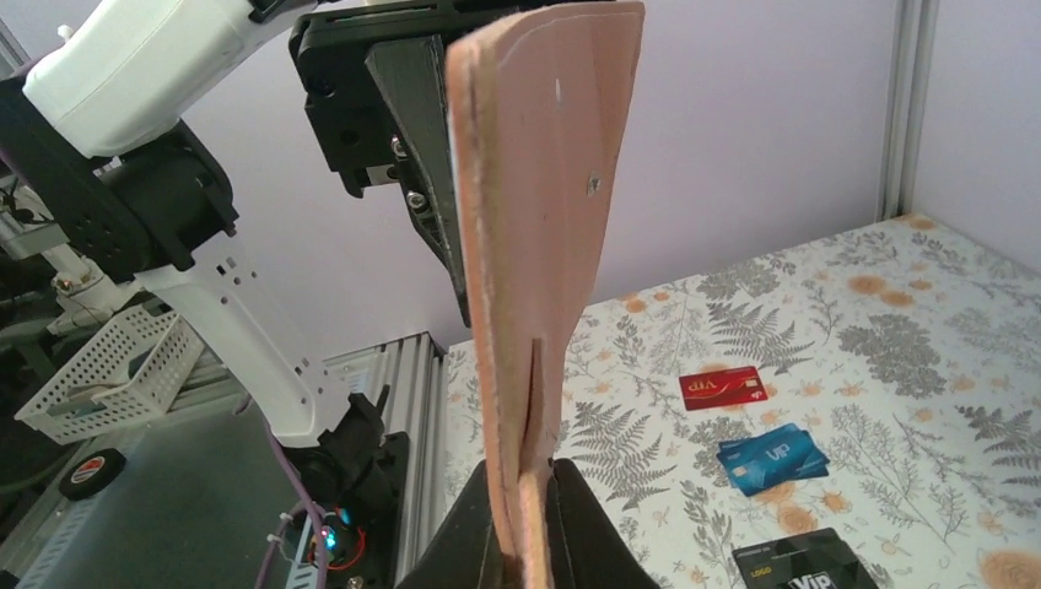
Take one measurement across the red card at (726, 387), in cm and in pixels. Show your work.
Real span ≈ 8.5 cm
Edge pixels: (683, 394), (762, 382)
Apparent span = sqrt((762 - 683)^2 + (394 - 382)^2) = 80 px
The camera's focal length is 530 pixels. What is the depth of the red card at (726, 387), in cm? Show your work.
Distance = focal length * real span / apparent span = 530 * 8.5 / 80 = 56.3 cm
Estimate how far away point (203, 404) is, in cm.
84.4
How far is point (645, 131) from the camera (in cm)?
69.0
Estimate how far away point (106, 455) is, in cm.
76.2
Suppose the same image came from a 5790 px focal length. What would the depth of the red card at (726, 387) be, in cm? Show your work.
Distance = focal length * real span / apparent span = 5790 * 8.5 / 80 = 615.2 cm
